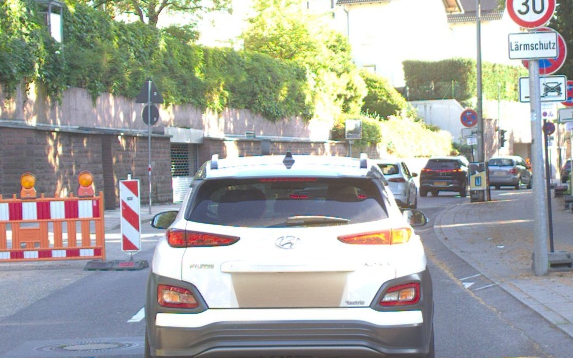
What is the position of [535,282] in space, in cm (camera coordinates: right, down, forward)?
(285, 119, 1992)

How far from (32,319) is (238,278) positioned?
815 centimetres

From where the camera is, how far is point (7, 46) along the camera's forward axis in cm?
4277

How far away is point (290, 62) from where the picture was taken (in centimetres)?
7773

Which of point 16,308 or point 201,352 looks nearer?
point 201,352

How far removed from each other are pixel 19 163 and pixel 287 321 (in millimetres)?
34019

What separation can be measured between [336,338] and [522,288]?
9.70 m

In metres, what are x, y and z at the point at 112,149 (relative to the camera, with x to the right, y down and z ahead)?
(-5.08, -0.86, 50.94)

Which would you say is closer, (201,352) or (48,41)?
(201,352)

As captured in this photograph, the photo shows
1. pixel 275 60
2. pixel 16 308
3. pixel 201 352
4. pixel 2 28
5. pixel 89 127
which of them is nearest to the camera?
pixel 201 352

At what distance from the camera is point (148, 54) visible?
58737 millimetres

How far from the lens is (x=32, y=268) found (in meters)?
26.1

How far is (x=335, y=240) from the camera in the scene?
398 inches

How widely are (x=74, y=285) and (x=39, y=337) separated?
6334 millimetres

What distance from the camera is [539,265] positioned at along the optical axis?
74.5 feet

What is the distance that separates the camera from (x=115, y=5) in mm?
59562

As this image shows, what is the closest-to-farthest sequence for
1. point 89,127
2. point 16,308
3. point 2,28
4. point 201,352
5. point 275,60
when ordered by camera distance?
point 201,352, point 16,308, point 2,28, point 89,127, point 275,60

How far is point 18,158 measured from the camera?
43.4 metres

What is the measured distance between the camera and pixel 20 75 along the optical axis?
1707 inches

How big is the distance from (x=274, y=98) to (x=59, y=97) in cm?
2731

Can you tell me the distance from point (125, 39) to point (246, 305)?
4669 centimetres

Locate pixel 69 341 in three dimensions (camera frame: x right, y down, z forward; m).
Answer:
(-1.93, 1.44, 15.54)

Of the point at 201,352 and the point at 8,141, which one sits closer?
the point at 201,352
